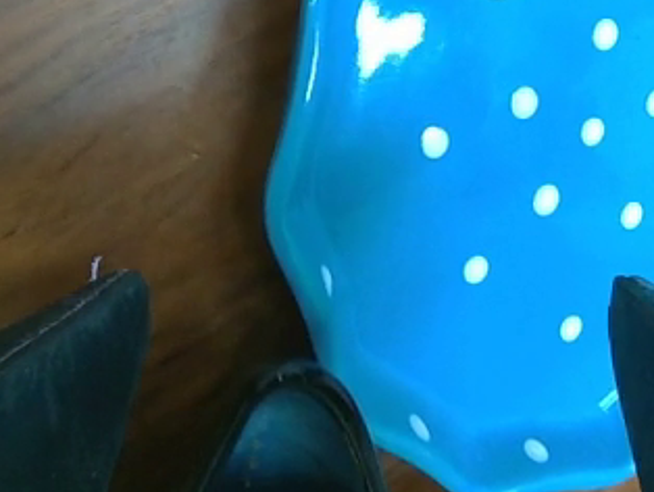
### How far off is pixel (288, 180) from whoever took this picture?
about 16.1 cm

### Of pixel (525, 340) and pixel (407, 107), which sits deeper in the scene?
pixel (525, 340)

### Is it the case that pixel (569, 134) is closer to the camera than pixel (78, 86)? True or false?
false

